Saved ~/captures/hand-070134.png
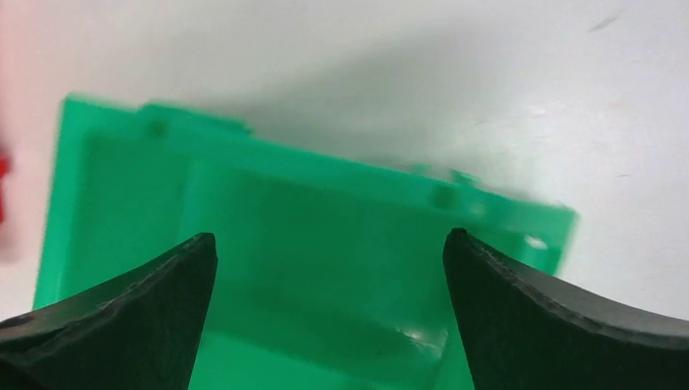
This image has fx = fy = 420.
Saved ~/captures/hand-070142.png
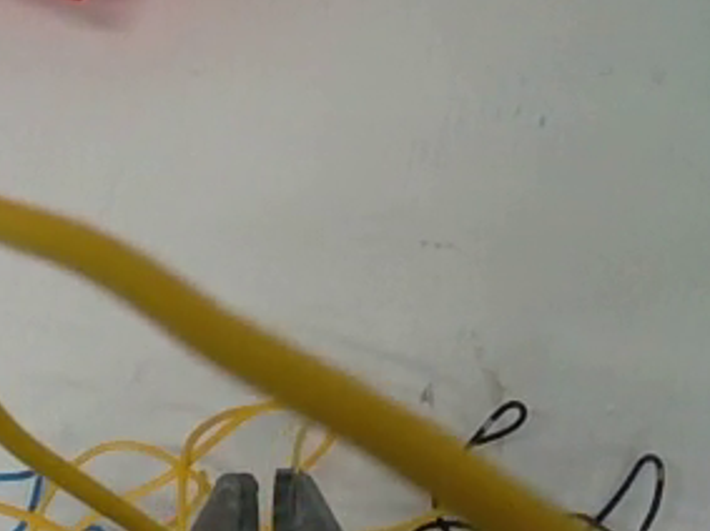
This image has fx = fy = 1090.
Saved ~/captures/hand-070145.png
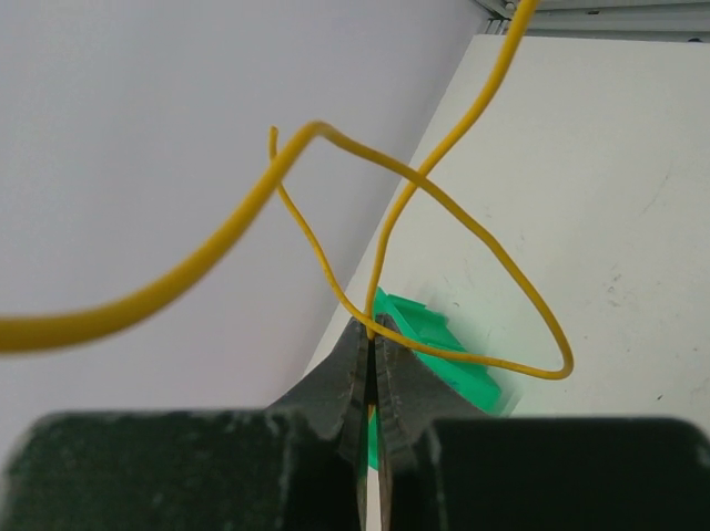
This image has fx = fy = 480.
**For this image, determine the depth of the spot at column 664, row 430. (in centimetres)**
3.2 centimeters

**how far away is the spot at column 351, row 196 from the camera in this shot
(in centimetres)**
75.5 centimeters

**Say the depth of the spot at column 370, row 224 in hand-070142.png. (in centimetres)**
27.1 centimeters

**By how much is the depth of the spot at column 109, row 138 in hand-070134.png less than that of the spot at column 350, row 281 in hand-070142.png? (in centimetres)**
11.9 centimeters

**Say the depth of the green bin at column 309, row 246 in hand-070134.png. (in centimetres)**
21.0 centimeters

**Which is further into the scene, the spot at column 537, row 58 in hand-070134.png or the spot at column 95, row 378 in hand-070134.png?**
the spot at column 537, row 58 in hand-070134.png

